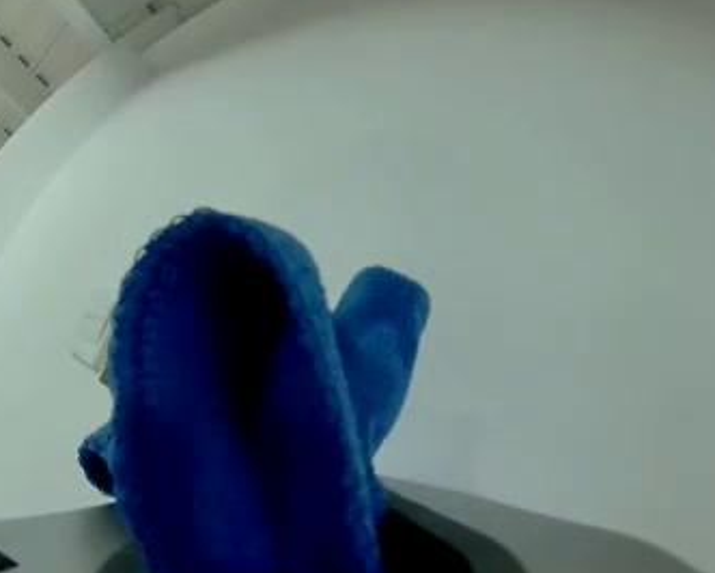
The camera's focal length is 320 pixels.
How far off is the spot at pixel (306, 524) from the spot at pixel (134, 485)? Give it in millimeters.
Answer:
34
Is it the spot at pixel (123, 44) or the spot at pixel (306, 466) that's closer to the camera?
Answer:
spot at pixel (306, 466)
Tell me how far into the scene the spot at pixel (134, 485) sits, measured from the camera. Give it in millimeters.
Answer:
42
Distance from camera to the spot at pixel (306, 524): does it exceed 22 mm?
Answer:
Yes.
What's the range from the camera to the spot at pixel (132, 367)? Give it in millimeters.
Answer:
47
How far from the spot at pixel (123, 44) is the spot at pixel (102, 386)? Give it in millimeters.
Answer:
1872
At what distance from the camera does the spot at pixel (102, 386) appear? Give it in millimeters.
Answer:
237
